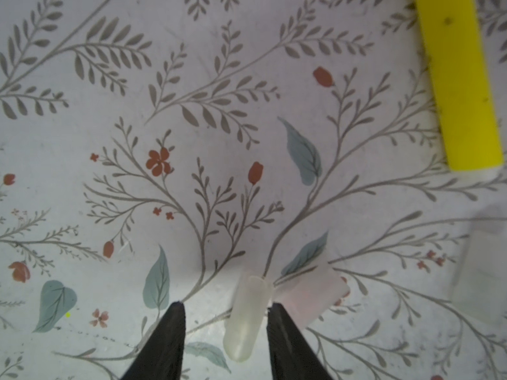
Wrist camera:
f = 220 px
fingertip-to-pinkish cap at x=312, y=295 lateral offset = 4 cm to the right
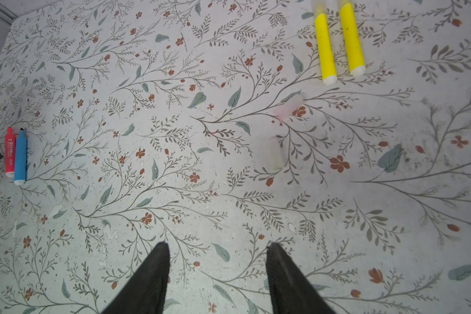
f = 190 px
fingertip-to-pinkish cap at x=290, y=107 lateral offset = 9 cm to the right
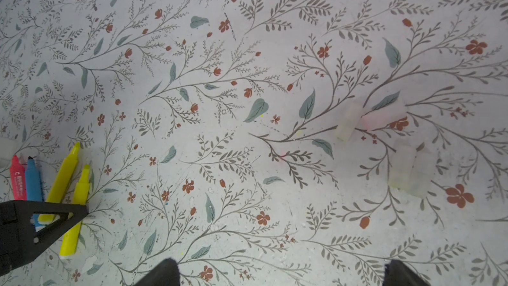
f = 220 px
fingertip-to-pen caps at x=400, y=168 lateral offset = 11 cm to the right
